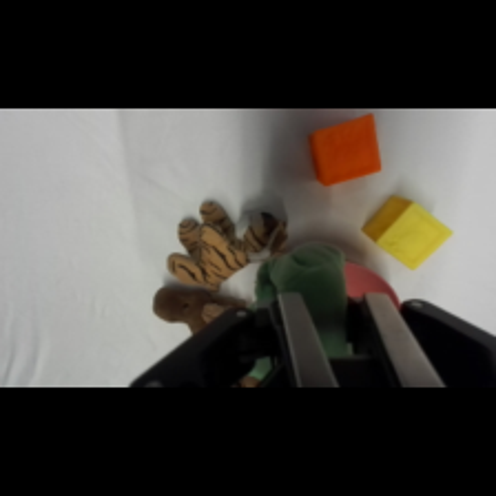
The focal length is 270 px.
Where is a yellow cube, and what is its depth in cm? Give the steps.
Location: (406, 231)
Opposite edges: (380, 210), (432, 251)
Size in the image = √((432 − 380)² + (251 − 210)²) = 66 px
Real size ≈ 7.0 cm
Depth = focal length × real size / size in the image = 270 × 7.0 / 66 = 28.6 cm
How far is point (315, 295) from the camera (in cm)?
12.7
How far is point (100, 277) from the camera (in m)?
0.388
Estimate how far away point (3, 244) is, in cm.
38.2
